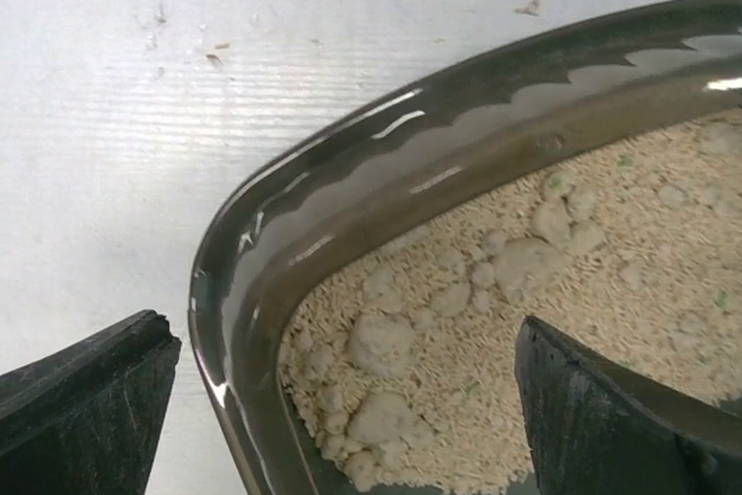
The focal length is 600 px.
Jaw opening for the clumped granules at column 382, row 339 (mm)? Digits only. Answer: 27
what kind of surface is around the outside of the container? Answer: a whitish surface with faint lines
Give me the depth of the clumped granules at column 382, row 339. Use mm. Digits only. Answer: 252
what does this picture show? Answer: a dark, shiny tray holding beige granules with rounded clumps in them, seen from above between two dark gripper fingers.
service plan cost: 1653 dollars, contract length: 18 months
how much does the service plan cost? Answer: 1653 dollars
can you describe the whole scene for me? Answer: a glossy, dark container with a curved corner sits on a pale surface with a few small bits scattered on it. inside are lots of small beige pellets, with rounded clumps gathered mostly toward the edge and a few green specks. two dark gripper fingers reach in from the bottom left and bottom right.
